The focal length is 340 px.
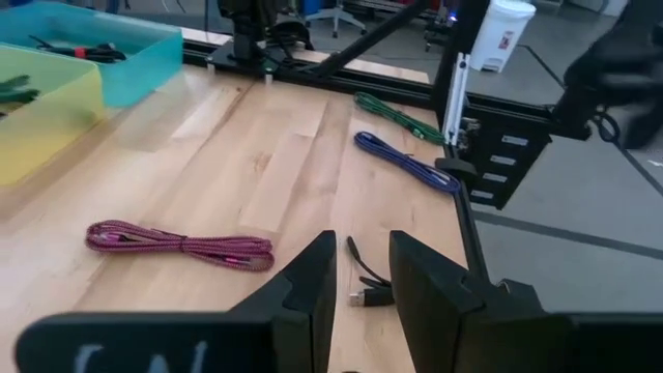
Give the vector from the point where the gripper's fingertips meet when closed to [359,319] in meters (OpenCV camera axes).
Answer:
(0.012, 0.092, 0.178)

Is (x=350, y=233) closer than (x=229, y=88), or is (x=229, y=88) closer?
(x=350, y=233)

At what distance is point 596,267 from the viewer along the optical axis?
60.51 inches

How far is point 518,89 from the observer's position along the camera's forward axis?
10.452 ft

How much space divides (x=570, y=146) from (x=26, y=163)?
293.0 centimetres

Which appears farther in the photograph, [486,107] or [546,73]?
[546,73]

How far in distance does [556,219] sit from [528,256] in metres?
0.412

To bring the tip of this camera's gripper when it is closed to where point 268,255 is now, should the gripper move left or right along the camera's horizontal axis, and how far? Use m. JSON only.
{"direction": "left", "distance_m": 0.072}

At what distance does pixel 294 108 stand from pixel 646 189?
2626 millimetres

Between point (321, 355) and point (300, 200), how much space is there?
0.317 meters

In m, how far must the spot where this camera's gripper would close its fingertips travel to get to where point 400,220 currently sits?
0.284

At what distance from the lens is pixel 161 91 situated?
53.0cm

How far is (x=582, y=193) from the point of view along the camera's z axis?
2001mm

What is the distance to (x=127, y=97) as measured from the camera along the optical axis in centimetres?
48.0

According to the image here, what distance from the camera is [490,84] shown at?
3.200 meters

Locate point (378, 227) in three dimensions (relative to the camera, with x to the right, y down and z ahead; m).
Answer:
(0.049, 0.042, 0.372)

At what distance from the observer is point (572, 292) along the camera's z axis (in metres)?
1.400

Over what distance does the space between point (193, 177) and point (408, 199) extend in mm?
260

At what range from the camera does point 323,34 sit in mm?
3662

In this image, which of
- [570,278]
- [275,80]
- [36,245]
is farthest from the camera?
[570,278]

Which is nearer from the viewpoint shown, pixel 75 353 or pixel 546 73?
pixel 75 353

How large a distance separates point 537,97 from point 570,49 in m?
2.071

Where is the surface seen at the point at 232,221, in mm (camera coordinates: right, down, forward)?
(-106, 33, 349)

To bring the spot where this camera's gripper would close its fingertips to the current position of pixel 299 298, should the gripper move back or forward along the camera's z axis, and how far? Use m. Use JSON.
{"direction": "back", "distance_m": 0.046}

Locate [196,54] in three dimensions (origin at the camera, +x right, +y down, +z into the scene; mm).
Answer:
(-255, -251, 617)

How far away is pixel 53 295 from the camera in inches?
10.44

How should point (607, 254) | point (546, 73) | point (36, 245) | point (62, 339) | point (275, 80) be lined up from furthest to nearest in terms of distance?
point (546, 73)
point (607, 254)
point (275, 80)
point (36, 245)
point (62, 339)
